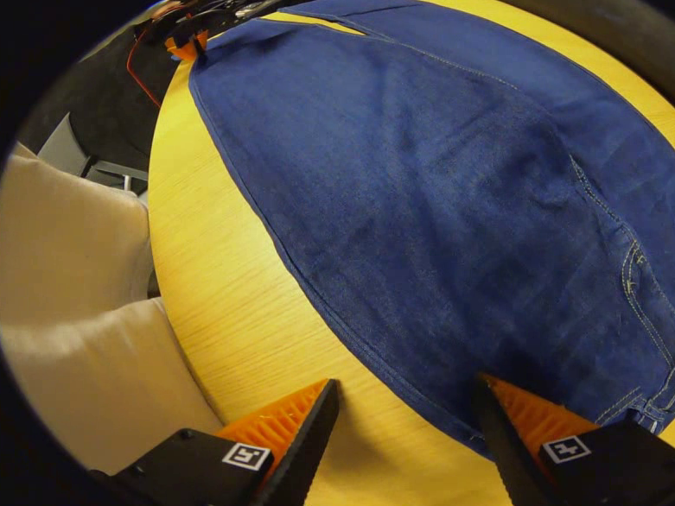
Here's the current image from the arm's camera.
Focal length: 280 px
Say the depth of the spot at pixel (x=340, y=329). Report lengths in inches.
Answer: 6
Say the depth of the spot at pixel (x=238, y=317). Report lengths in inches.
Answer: 6
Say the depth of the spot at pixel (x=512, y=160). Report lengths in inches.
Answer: 5
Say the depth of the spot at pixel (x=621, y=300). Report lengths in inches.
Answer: 4
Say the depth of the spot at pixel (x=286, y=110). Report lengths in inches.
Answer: 7
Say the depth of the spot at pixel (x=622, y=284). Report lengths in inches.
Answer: 4
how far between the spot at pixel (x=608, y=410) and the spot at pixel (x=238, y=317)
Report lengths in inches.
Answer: 9
